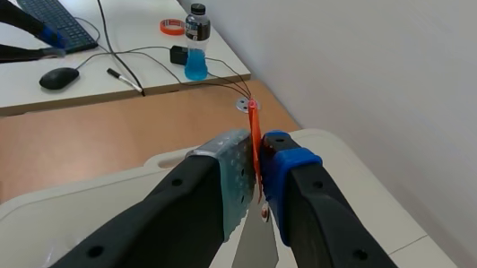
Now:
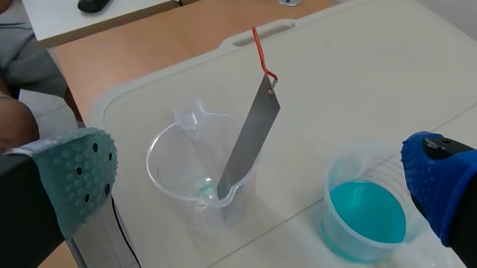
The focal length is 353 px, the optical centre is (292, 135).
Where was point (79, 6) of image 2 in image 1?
[40, 82]
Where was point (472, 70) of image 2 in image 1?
[381, 223]
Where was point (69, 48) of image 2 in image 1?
[16, 122]
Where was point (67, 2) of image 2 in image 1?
[31, 75]
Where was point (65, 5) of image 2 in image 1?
[28, 79]
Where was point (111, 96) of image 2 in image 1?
[14, 206]
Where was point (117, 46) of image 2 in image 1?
[66, 127]
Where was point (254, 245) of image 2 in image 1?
out of view
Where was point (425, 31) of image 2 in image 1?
[346, 176]
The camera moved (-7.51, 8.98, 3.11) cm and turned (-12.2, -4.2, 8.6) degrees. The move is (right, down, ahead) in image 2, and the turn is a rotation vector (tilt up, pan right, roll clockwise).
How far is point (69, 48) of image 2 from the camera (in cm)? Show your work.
In image 1: (16, 122)
Lens distortion: too large to triangulate
Estimated depth ≈ 80.1 cm
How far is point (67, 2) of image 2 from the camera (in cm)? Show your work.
In image 1: (31, 75)
Lens distortion: too large to triangulate
Estimated depth ≈ 89.3 cm
